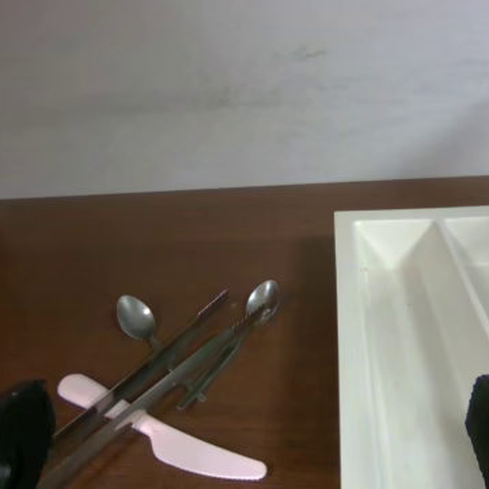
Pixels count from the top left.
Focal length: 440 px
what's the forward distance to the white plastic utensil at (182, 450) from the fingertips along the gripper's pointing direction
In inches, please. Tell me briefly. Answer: 4.7 inches from the fingertips.
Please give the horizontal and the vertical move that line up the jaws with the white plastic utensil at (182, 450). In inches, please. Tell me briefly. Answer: Go 2.0 inches to the left and 6.4 inches down.
